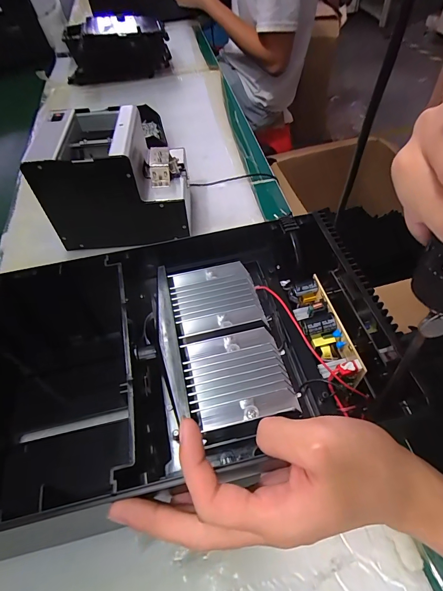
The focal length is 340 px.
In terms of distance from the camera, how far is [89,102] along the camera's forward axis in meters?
0.86

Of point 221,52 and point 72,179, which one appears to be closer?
point 72,179

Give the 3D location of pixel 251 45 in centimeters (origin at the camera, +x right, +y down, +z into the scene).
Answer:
(9.1, -75.5, 102.6)

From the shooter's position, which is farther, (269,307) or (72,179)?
(72,179)

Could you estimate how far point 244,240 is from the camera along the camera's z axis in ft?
1.05

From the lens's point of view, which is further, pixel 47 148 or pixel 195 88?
pixel 195 88

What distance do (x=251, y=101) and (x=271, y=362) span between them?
1111 millimetres

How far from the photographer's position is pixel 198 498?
16.7 cm

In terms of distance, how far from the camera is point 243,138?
26.60 inches

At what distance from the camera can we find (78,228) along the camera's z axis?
0.46m

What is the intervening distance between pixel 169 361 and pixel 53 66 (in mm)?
1127

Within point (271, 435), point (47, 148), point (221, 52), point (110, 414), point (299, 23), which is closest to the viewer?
point (271, 435)

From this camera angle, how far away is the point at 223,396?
10.15 inches

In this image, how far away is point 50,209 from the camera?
432mm

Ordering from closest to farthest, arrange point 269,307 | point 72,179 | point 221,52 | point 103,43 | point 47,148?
point 269,307
point 72,179
point 47,148
point 103,43
point 221,52

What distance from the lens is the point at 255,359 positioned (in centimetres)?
27.3

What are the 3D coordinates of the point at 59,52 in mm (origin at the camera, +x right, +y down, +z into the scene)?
(-471, -707, 988)

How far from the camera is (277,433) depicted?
185 mm

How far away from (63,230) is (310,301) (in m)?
0.34

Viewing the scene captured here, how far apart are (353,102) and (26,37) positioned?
191.8 centimetres

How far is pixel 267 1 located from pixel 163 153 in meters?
0.69

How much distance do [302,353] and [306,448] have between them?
124 millimetres

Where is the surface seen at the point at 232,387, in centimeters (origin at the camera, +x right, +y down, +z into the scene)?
(0.9, 7.1, 26.2)
